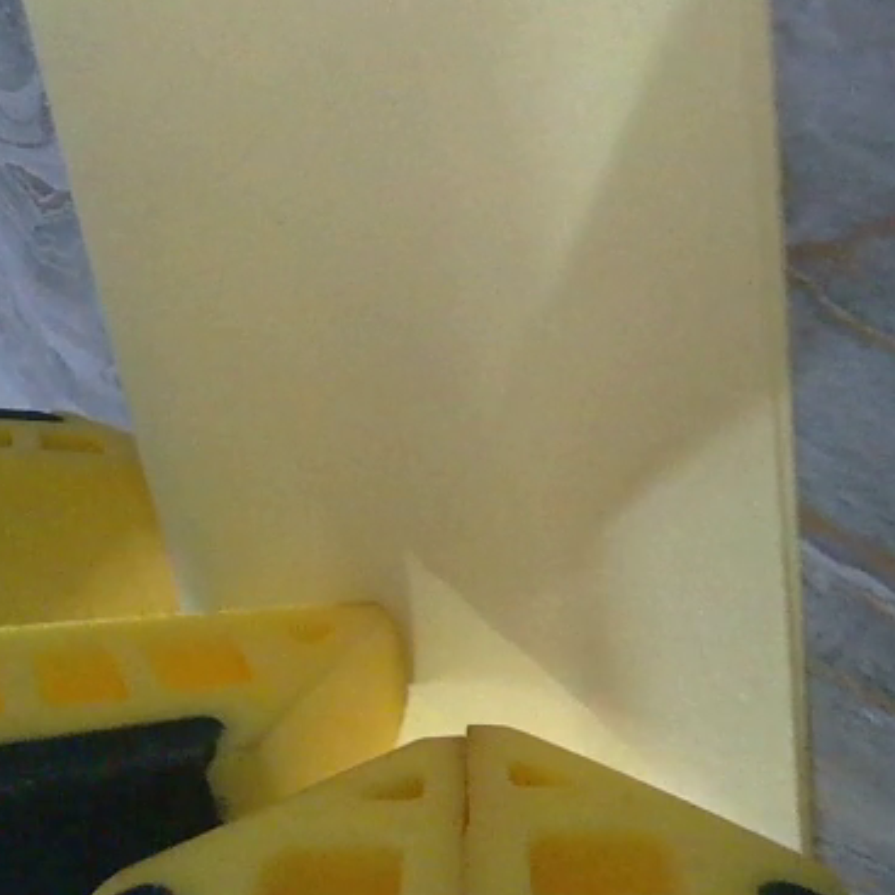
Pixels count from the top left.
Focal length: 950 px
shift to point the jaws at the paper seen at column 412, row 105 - 1 centimetre to the left / 6 centimetres up.
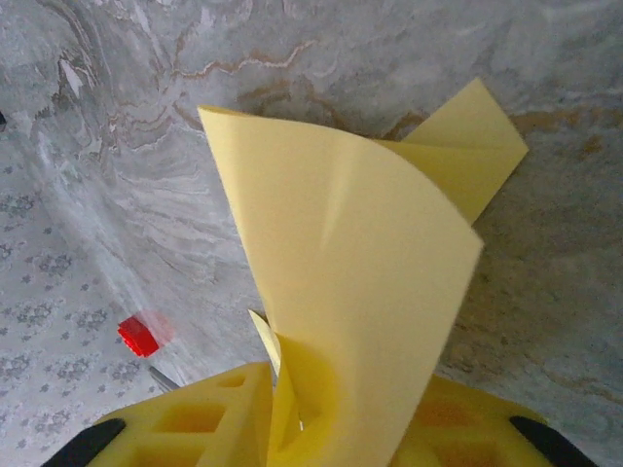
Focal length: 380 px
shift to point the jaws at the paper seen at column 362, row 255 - 1 centimetre to the right / 4 centimetres up.
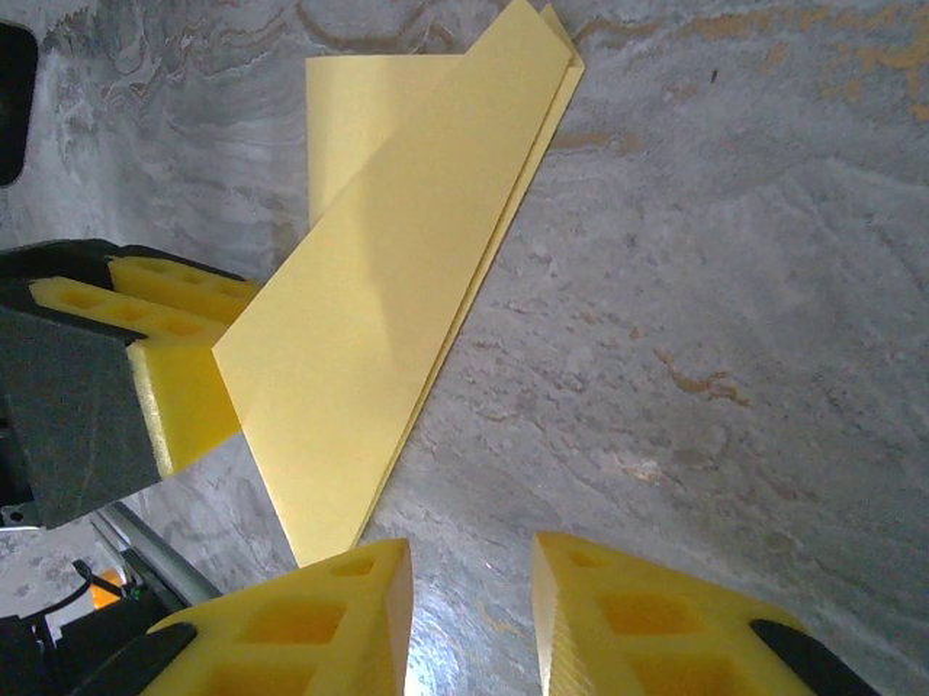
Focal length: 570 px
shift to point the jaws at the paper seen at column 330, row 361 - 3 centimetres to the left / 1 centimetre up.
